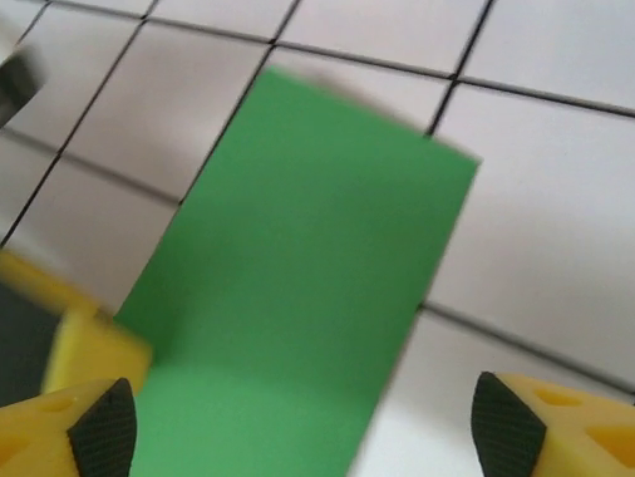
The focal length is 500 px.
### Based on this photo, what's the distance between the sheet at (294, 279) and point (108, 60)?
about 195 mm

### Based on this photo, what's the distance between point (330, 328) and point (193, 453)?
about 75 mm

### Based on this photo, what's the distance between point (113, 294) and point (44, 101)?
about 152 mm

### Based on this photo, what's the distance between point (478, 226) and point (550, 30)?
about 96 mm

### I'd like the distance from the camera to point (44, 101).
about 303 mm

